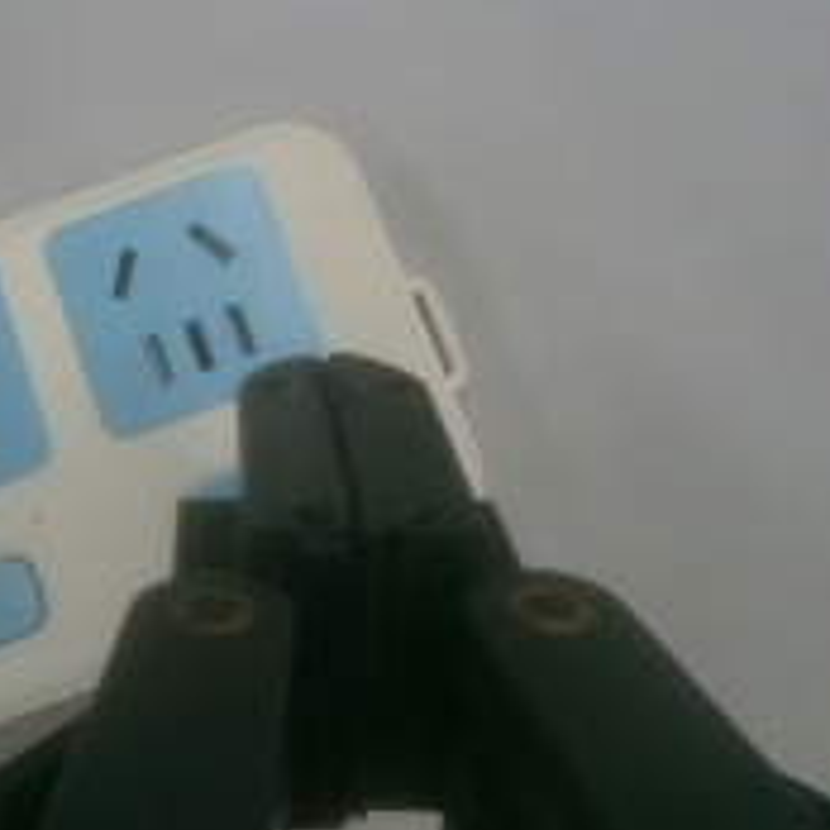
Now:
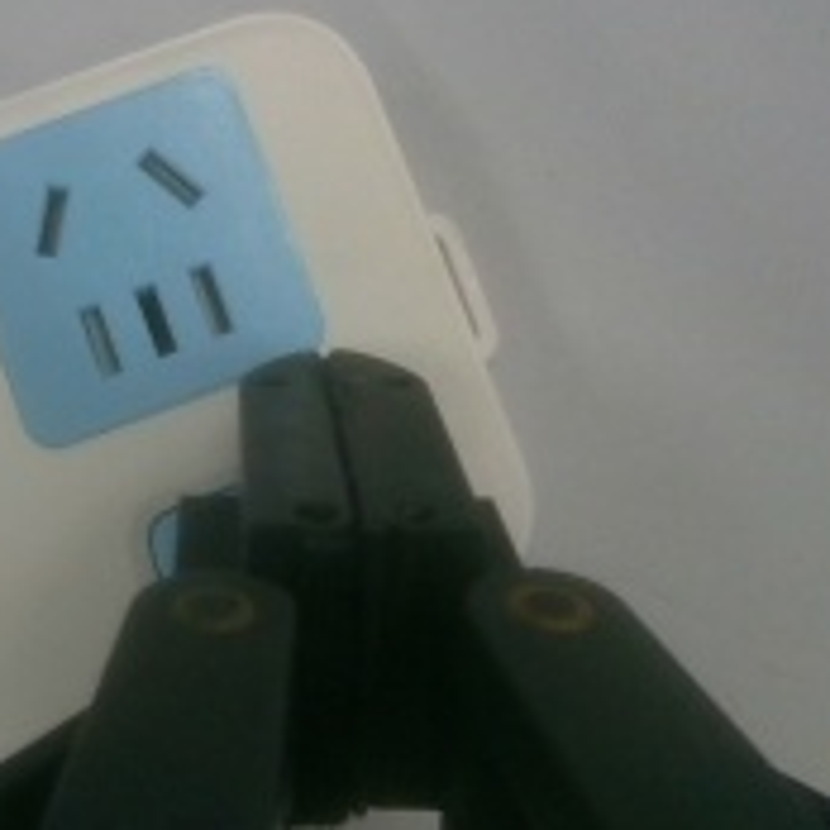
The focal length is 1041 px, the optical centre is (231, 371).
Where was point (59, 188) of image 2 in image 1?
[130, 250]
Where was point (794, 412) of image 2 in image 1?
[713, 433]
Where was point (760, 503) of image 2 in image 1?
[688, 506]
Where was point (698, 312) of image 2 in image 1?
[632, 354]
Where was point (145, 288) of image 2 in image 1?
[191, 322]
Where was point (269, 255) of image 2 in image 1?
[283, 298]
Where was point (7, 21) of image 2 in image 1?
[90, 136]
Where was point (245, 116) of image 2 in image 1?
[266, 199]
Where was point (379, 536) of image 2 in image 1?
on the gripper
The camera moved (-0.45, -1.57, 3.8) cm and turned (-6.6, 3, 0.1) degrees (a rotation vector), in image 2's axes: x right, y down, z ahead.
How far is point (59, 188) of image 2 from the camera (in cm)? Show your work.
In image 1: (130, 250)
Lens distortion: small
Without the rotation = (130, 250) rotated by (6.6, -3, -0.1) degrees = (72, 125)
Shift in y = 125 − 188 = -63 px
Pixels from centre = 125 − 371 = -246 px
Depth = (focal length × move down − pixels from centre × move ahead) / shift = (1041 × (-1.57) − (-246) × 3.8) / (-63) = (-1634.37 − (-934.8)) / (-63) = -699.57 / (-63) = 11.1 cm
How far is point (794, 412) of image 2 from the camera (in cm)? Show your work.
In image 1: (713, 433)
Lens distortion: small
Without the rotation = (713, 433) rotated by (6.6, -3, -0.1) degrees = (648, 312)
Shift in x = 648 − 794 = -146 px
Pixels from centre = 648 − 231 = 417 px
Depth = (focal length × move right − pixels from centre × move ahead) / shift = (1041 × (-0.45) − 417 × 3.8) / (-146) = (-468.45 − 1584.6) / (-146) = -2053.05 / (-146) = 14.1 cm
